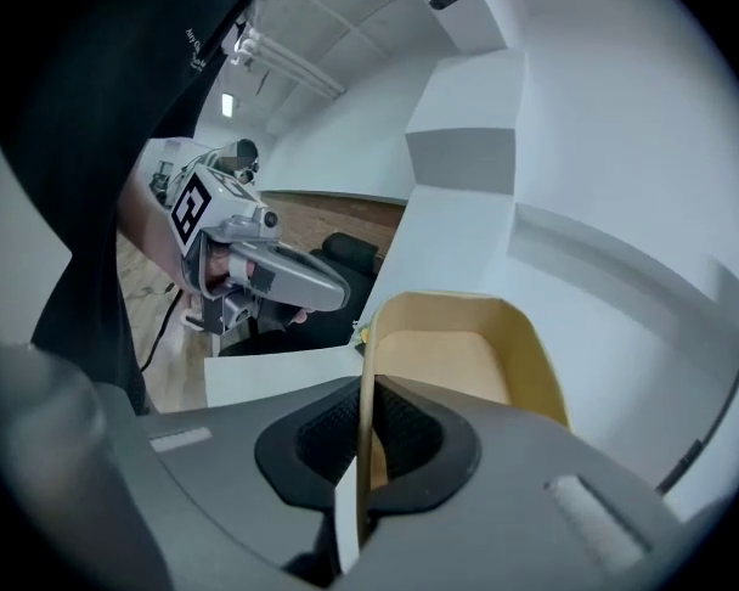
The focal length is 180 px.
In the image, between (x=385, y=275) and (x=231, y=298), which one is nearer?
(x=231, y=298)

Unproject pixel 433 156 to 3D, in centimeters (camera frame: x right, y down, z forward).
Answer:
(23.4, -50.5, 54.6)

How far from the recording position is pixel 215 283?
6.03 inches

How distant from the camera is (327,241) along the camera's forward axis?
1.033m

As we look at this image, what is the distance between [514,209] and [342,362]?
0.775m

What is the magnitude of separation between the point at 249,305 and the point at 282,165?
3.491m

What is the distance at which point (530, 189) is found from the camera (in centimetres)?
41.3

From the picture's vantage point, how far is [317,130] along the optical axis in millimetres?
1700

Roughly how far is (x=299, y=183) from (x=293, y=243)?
2.362 ft

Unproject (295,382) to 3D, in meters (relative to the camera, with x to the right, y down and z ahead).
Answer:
(-0.200, 0.239, 0.460)

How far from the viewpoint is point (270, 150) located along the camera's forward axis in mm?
3390

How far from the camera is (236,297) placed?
0.164m

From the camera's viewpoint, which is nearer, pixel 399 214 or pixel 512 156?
pixel 512 156

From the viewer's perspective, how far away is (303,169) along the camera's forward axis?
1793 mm

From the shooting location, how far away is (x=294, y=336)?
3.473 ft

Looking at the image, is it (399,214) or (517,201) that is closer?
(517,201)

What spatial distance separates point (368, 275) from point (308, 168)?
5.246ft
